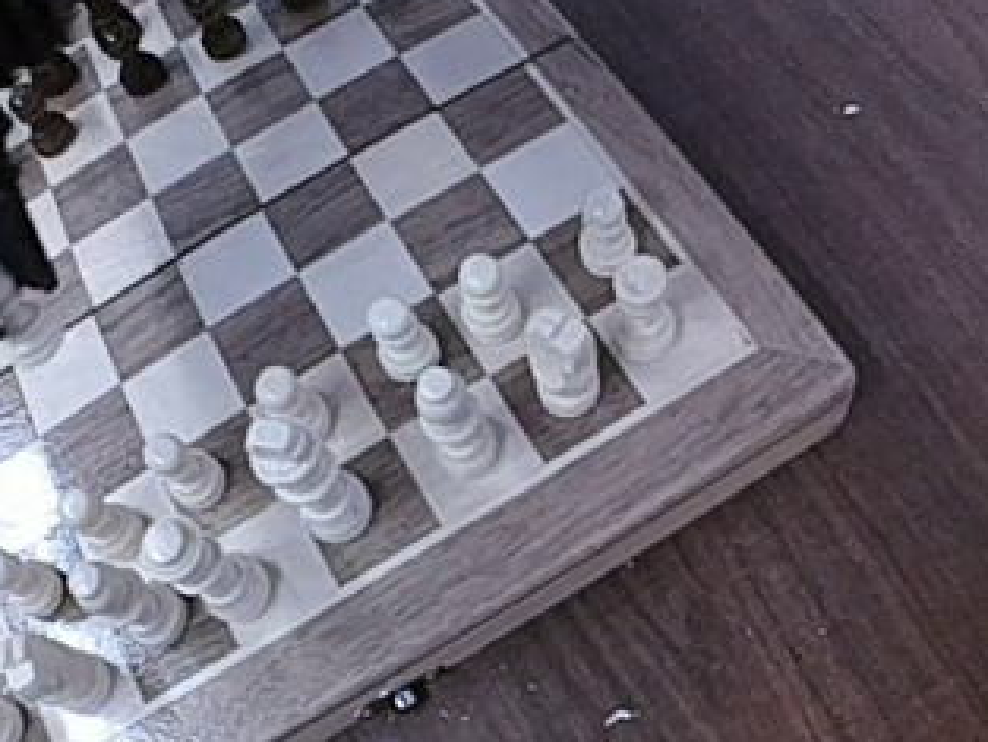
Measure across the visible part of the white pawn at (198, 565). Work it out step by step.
Real size ≈ 3.5 cm
Edge pixels: (149, 538), (267, 605)
Size in pixels = √((267 - 149)² + (605 - 538)²) = 136 px
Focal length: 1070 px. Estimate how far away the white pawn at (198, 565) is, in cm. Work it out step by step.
Depth = focal length × real size / size in pixels = 1070 × 3.5 / 136 = 27.5 cm
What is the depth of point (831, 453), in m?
0.292
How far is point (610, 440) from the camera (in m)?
0.274
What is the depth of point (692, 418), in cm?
27.4
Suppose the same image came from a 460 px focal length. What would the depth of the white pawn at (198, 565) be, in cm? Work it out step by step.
Depth = focal length × real size / size in pixels = 460 × 3.5 / 136 = 11.8 cm
